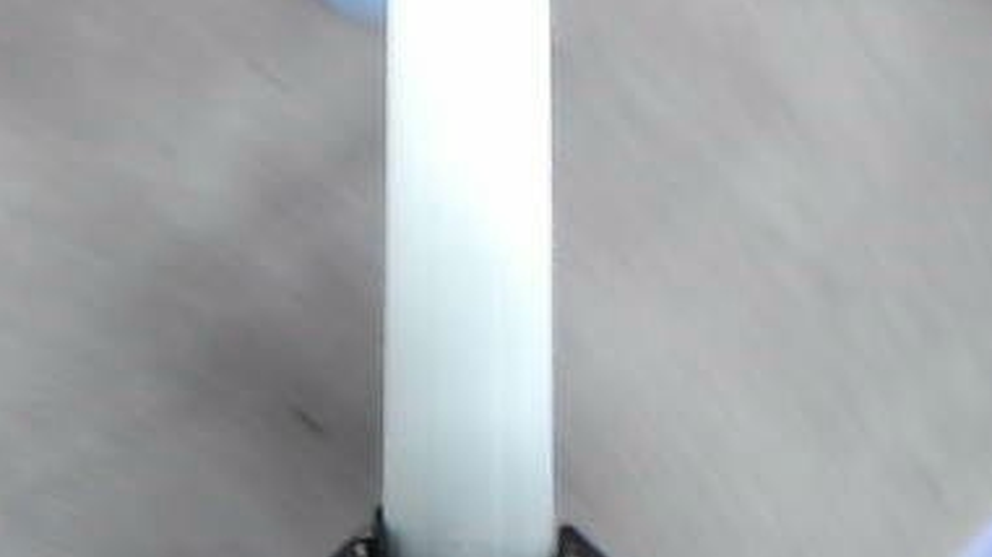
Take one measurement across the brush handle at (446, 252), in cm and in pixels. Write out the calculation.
Actual size: about 1.6 cm
Edges: (386, 252), (550, 252)
Size in pixels = 550 - 386 = 164 px
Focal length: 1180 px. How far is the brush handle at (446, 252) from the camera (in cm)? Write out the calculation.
Depth = focal length * actual size / size in pixels = 1180 * 1.6 / 164 = 11.5 cm
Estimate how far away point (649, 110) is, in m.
0.361
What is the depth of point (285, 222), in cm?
36.3
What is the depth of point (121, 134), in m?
0.383
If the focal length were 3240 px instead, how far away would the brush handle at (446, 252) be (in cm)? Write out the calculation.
Depth = focal length * actual size / size in pixels = 3240 * 1.6 / 164 = 31.6 cm
